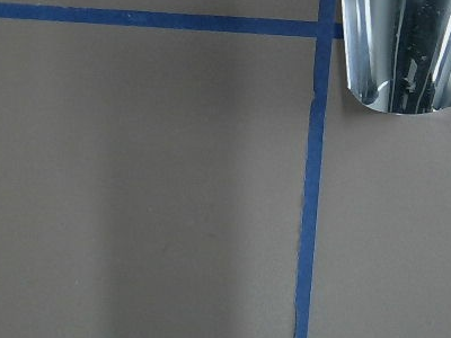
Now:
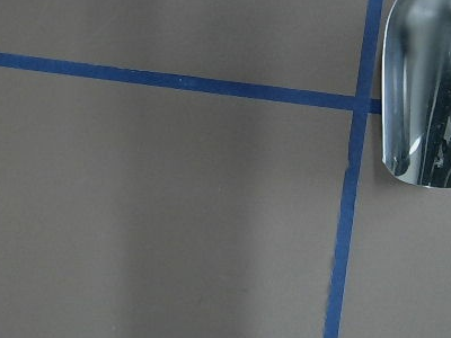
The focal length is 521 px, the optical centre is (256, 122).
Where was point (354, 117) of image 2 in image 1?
[318, 45]
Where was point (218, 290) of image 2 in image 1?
[184, 237]
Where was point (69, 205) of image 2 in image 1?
[21, 157]
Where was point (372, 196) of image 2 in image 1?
[341, 129]
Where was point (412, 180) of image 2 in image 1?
[381, 108]
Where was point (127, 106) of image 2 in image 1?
[75, 48]
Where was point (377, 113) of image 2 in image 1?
[341, 37]
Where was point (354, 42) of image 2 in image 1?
out of view
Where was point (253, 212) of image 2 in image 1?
[215, 153]
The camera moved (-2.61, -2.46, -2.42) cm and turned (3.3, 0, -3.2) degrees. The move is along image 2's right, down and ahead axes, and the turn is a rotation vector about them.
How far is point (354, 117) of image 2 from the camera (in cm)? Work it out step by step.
Match in image 1: (318, 45)
Lens distortion: small
With the camera's turn undone = (318, 45) rotated by (-3.3, 0, 3.2) degrees = (321, 79)
Parallax in y = 79 - 117 = -38 px
Pixels from centre = 79 - 122 = -43 px
Depth = (focal length * move down - pixels from centre * move ahead) / parallax = (521 * (-2.46) - (-43) * (-2.42)) / (-38) = (-1281.66 - 104.06) / (-38) = -1385.72 / (-38) = 36.5 cm
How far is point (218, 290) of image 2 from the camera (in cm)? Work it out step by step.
Match in image 1: (184, 237)
Lens distortion: small
With the camera's turn undone = (184, 237) rotated by (-3.3, 0, 3.2) degrees = (176, 265)
Parallax in x = 176 - 218 = -42 px
Pixels from centre = 176 - 256 = -80 px
Depth = (focal length * move right - pixels from centre * move ahead) / parallax = (521 * (-2.61) - (-80) * (-2.42)) / (-42) = (-1359.81 - 193.6) / (-42) = -1553.41 / (-42) = 37.0 cm
